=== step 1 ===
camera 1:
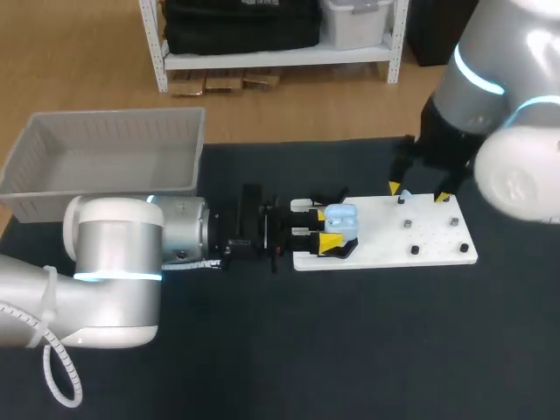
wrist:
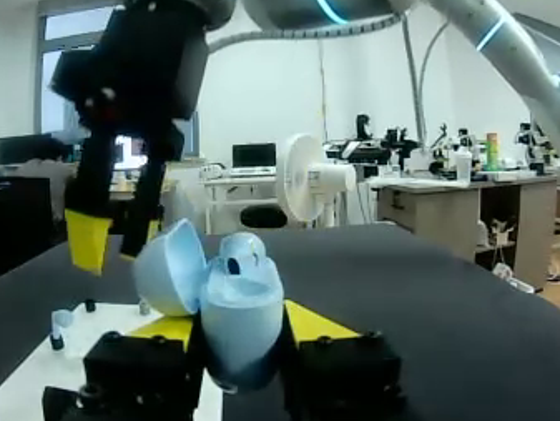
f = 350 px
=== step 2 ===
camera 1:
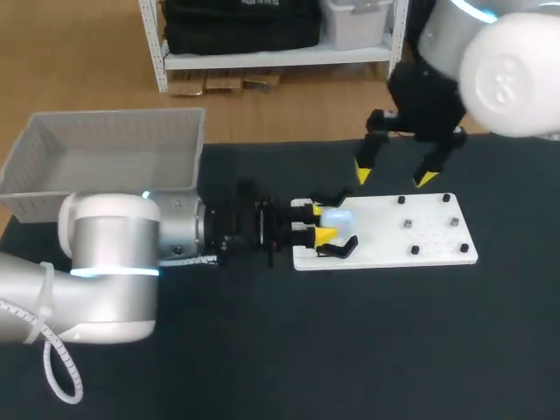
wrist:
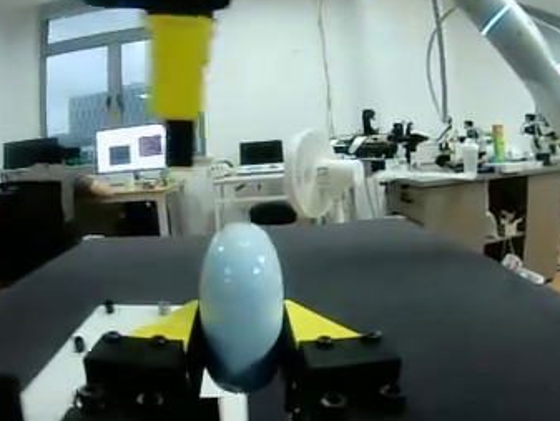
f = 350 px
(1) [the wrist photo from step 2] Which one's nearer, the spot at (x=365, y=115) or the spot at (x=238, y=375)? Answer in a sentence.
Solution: The spot at (x=238, y=375) is closer.
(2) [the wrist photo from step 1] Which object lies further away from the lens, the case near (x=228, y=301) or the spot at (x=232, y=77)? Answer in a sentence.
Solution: That would be the spot at (x=232, y=77).
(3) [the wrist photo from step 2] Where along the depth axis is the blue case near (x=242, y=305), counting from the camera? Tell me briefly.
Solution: 0.3 feet from the camera.
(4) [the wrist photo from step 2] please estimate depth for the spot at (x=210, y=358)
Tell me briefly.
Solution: Roughly 0.3 feet.
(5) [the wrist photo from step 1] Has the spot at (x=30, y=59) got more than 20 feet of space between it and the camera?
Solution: No
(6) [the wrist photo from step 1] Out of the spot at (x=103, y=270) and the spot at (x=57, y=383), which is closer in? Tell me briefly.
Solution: The spot at (x=57, y=383), I think.
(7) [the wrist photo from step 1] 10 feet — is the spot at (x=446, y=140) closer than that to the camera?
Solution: Yes
